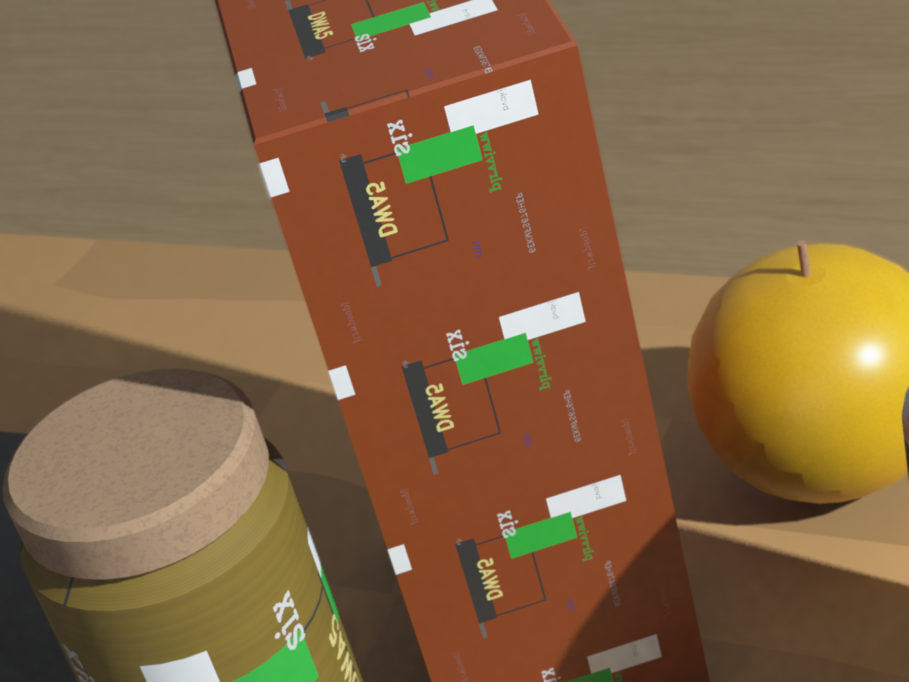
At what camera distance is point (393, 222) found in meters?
0.38

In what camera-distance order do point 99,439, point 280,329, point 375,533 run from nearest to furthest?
point 99,439 → point 375,533 → point 280,329

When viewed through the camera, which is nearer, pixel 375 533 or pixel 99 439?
pixel 99 439

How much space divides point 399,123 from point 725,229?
1932 mm

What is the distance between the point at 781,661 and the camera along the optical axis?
18.82 inches

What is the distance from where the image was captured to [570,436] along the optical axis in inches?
16.68

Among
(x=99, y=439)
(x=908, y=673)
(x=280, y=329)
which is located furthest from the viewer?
(x=280, y=329)

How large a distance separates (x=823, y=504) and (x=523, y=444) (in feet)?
0.44

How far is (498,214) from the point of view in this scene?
1.274ft

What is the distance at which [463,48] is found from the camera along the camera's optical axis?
379 millimetres

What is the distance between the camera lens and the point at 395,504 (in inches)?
16.68

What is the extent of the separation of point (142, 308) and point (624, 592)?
28.7cm

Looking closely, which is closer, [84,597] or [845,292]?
[84,597]

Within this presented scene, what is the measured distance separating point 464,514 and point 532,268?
0.07 metres

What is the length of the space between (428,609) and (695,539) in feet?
0.35

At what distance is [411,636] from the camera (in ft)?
1.69

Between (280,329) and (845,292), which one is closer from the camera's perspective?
(845,292)

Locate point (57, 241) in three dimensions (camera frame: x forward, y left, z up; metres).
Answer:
(0.738, 0.156, 0.039)

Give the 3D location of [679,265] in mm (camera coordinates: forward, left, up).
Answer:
(2233, -268, 90)

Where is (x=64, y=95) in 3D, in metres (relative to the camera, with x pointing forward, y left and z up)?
(2.997, 0.624, 0.393)

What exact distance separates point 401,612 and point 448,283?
0.515 feet

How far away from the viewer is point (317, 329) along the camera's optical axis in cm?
39.4

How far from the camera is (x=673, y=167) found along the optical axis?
7.912 ft
